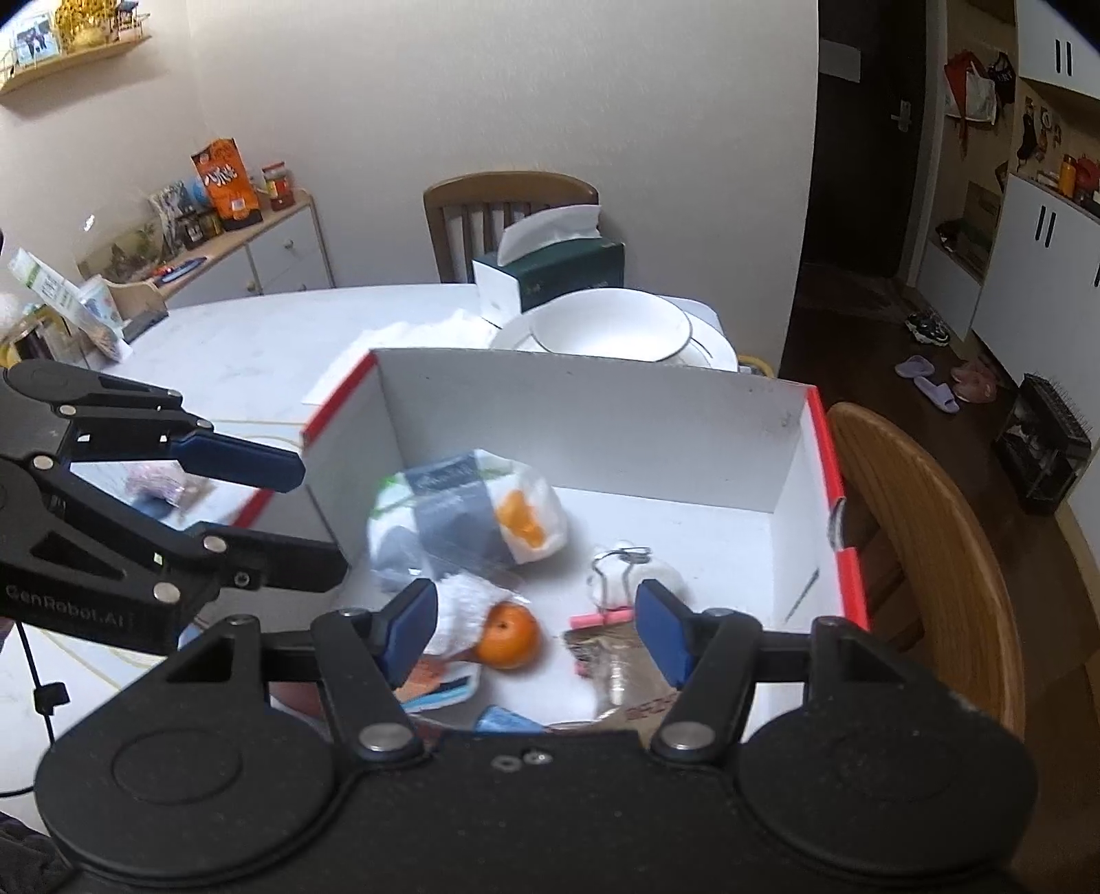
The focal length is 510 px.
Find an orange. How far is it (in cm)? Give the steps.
Location: (509, 635)
Edges: (483, 627), (540, 650)
Size in pixels = sqrt((540 - 483)^2 + (650 - 627)^2) = 61 px
Physical size: about 3.2 cm
Distance from the camera = focal length * physical size / size in pixels = 510 * 3.2 / 61 = 26.8 cm
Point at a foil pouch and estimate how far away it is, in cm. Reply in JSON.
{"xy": [621, 671], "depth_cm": 21.3}
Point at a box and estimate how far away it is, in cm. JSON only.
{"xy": [828, 481], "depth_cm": 21.1}
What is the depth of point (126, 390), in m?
0.15
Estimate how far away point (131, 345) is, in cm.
67.5
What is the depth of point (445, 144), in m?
1.05
